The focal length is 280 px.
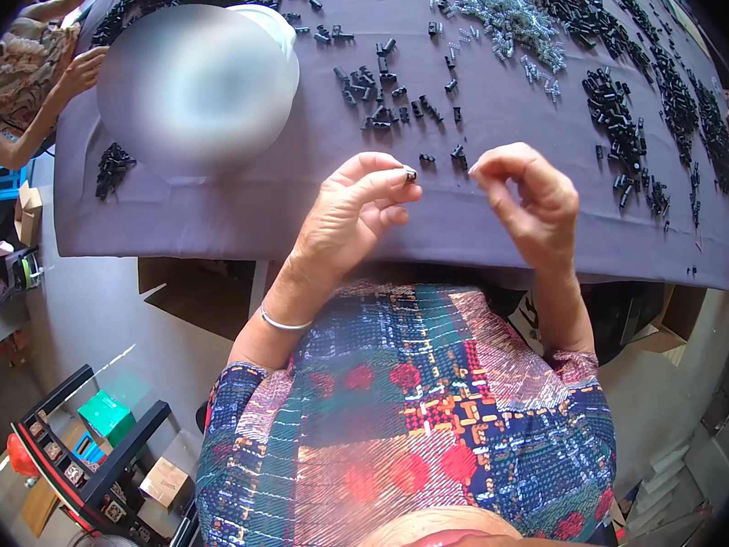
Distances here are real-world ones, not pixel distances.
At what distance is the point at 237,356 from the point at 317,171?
0.22 meters

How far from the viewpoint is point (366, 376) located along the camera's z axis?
0.21 m

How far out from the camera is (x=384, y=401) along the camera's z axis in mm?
188

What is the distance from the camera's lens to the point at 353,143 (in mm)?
273

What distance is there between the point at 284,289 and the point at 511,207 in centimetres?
20.6

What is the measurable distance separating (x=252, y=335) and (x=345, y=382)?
0.12m

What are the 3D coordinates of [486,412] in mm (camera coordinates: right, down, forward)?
(87, 97, 168)

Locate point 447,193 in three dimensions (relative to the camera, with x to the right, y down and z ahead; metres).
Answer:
(0.089, -0.085, 0.282)

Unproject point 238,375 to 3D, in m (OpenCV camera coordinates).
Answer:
(-0.130, 0.105, 0.254)

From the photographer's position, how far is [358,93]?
25.4 centimetres

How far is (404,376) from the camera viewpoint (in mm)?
209

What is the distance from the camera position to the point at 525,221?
17.9 centimetres

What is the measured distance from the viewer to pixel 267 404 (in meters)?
0.23

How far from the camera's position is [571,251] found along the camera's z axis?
180mm

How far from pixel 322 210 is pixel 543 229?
0.562 ft

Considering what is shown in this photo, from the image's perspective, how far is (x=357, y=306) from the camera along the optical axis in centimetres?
27.5
